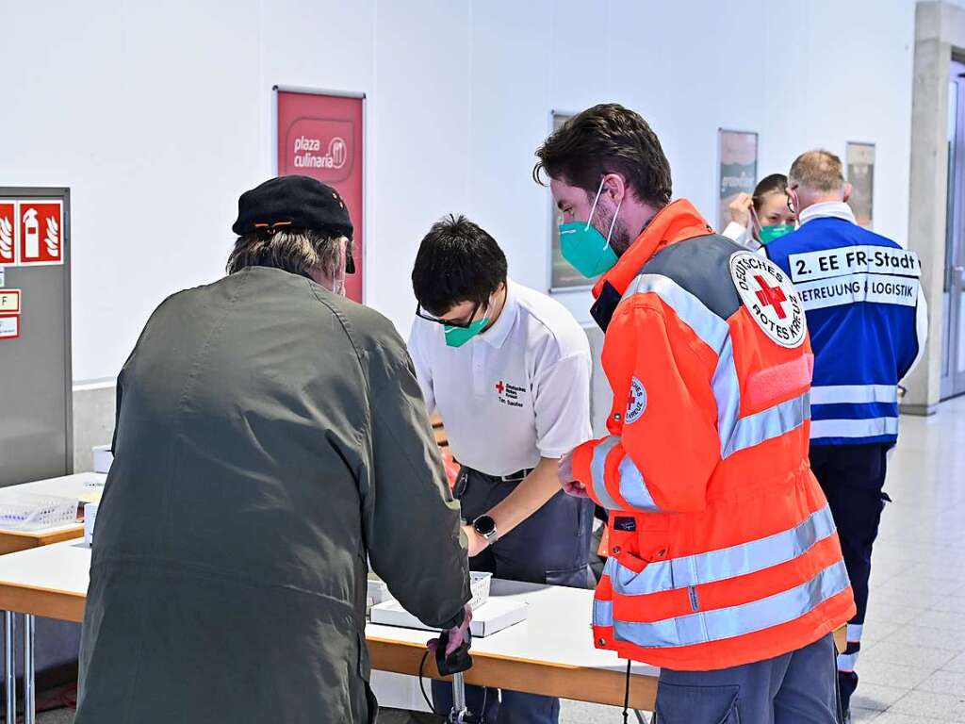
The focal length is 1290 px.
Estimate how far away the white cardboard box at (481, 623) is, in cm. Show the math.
Opposite edges: (371, 619), (527, 616)
True span ≈ 33.9 cm
Span in the image = √((527 - 371)² + (619 - 616)²) = 156 px
Distance from the camera = focal length × true span / span in the image = 1290 × 33.9 / 156 = 280.3 cm
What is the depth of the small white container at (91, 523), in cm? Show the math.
Opposite edges: (92, 502), (86, 543)
True span ≈ 11.0 cm
Span in the image = √((92 - 86)² + (543 - 502)²) = 41 px
Distance from the camera = focal length × true span / span in the image = 1290 × 11.0 / 41 = 346.1 cm
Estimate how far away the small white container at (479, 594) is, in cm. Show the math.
Opposite edges: (473, 571), (473, 612)
True span ≈ 9.0 cm
Span in the image = 612 - 571 = 41 px
Distance from the camera = focal length × true span / span in the image = 1290 × 9.0 / 41 = 283.2 cm
